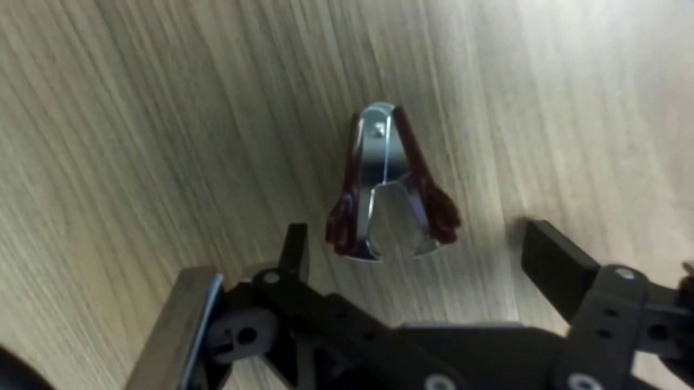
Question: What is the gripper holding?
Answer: nothing

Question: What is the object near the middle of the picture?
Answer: a staple remover

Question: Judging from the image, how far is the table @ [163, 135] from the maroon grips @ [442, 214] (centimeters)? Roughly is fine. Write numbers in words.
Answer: Twelve centimetres

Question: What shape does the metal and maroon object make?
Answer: an upside-down V

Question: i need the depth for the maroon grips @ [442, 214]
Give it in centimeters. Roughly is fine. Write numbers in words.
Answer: Fourteen centimetres

